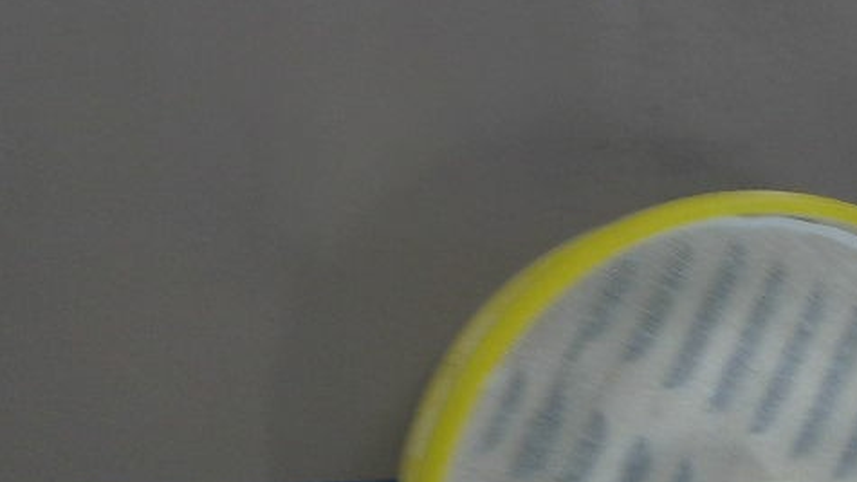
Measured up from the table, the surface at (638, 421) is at 2.3 inches.
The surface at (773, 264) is 2.3 inches above the table.
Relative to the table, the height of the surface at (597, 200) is 0.0 inches.
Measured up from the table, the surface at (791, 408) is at 2.1 inches.
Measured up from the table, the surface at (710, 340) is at 2.3 inches.
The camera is 13.3 inches above the table.
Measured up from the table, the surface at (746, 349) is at 2.2 inches.
